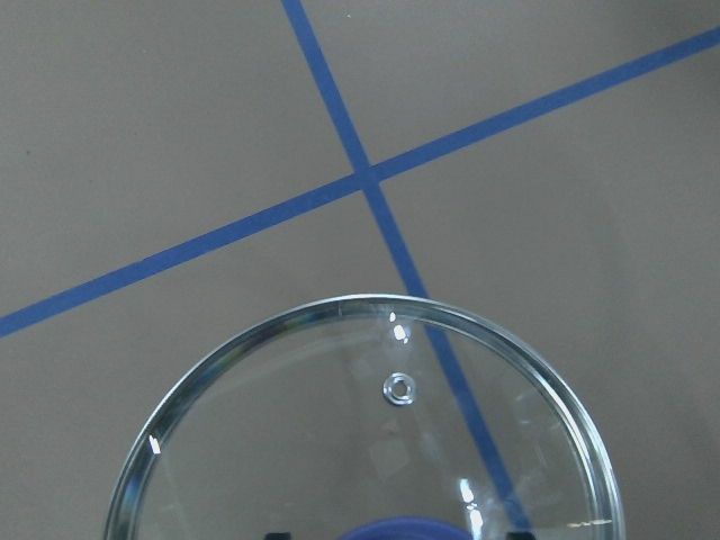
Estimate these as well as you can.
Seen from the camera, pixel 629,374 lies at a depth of 0.295 m.
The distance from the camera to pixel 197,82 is 0.283 m.
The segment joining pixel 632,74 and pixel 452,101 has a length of 0.108 m.
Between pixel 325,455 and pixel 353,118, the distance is 0.181 m.
